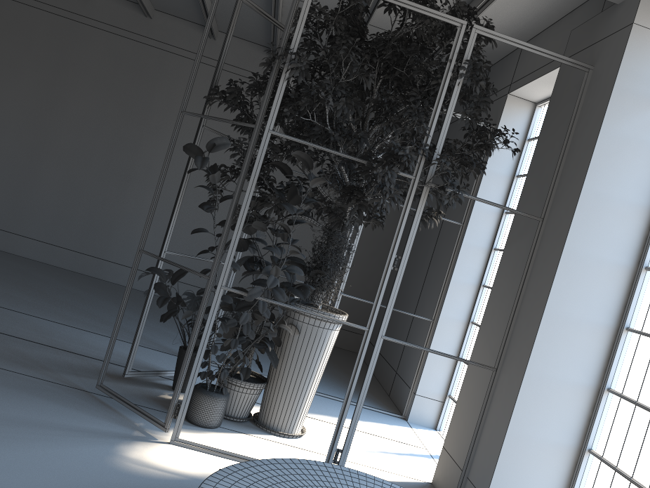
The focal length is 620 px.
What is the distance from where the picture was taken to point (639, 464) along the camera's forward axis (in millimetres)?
3635

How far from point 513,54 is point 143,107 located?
574cm

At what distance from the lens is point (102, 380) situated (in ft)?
15.6

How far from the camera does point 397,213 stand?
1032cm

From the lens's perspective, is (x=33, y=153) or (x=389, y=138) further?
(x=33, y=153)

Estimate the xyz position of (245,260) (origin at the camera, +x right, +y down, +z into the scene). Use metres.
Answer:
(-0.69, 0.14, 5.42)

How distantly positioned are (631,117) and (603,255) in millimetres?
933

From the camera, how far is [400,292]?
29.0 feet

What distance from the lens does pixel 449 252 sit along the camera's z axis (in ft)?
23.5

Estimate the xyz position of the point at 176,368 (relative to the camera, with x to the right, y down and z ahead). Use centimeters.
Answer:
(-130, 109, 545)

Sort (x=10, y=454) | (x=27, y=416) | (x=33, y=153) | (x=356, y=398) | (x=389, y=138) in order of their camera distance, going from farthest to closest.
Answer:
(x=33, y=153), (x=356, y=398), (x=389, y=138), (x=27, y=416), (x=10, y=454)

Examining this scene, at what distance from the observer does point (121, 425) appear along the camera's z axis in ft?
14.3

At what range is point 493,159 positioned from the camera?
22.4 ft

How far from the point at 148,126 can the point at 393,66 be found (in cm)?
612

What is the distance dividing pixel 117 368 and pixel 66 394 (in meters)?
1.01

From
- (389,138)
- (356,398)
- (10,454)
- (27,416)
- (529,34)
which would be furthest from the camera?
(356,398)

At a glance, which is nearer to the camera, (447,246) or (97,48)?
(447,246)

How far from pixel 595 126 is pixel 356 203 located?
173 cm

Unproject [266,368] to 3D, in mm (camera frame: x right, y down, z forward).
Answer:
(-689, 1462, 7324)

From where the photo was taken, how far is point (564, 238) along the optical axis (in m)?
4.14

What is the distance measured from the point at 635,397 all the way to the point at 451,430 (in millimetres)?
1586

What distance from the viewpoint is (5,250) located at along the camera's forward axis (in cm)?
974

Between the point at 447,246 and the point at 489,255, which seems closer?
the point at 489,255
